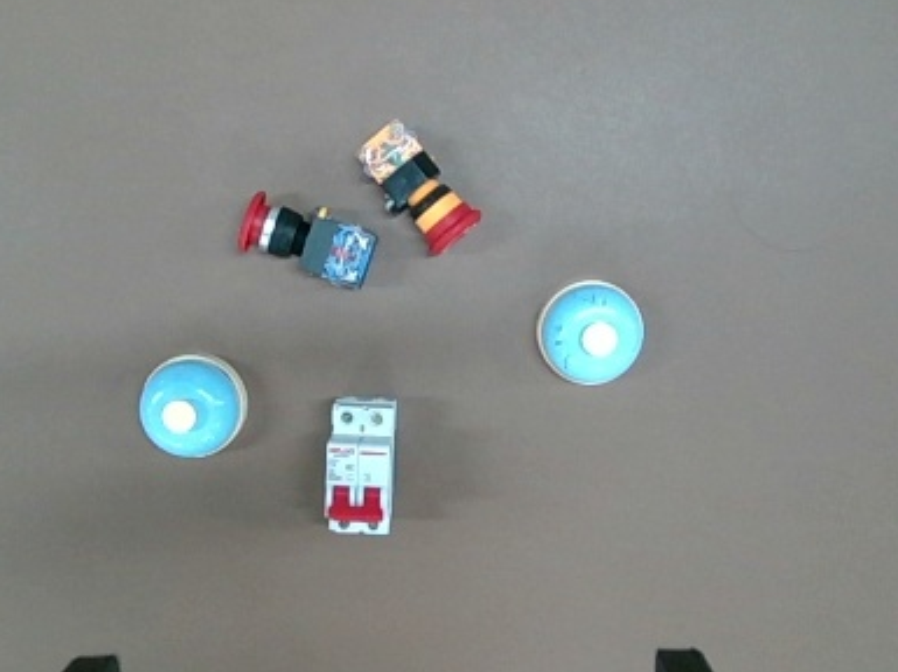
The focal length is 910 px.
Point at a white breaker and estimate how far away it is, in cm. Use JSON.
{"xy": [362, 423], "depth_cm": 52.5}
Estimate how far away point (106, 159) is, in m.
0.55
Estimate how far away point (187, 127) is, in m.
0.54
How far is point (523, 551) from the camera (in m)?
0.58
